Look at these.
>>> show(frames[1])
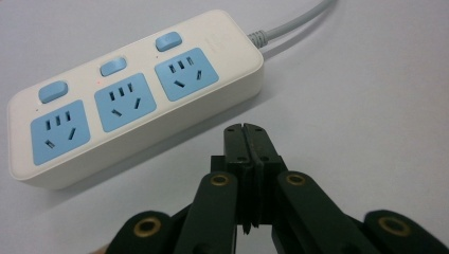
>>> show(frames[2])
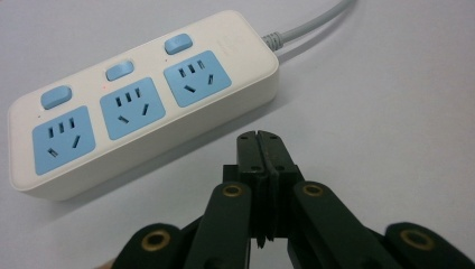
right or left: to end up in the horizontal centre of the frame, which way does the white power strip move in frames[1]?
right

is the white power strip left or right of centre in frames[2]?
left

